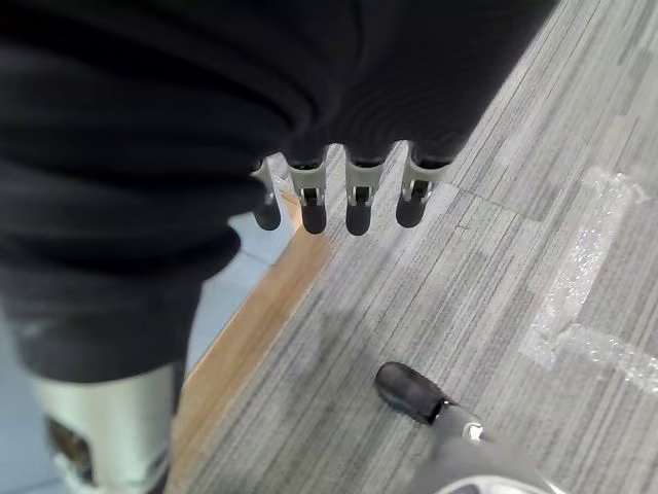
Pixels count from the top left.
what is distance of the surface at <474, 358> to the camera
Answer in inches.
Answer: 21.2
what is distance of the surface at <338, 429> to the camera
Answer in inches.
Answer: 21.4
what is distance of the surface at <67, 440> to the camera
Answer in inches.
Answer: 3.9
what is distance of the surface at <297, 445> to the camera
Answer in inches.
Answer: 21.5
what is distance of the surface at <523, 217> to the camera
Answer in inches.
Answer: 23.0
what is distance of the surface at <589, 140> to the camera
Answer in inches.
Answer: 23.4
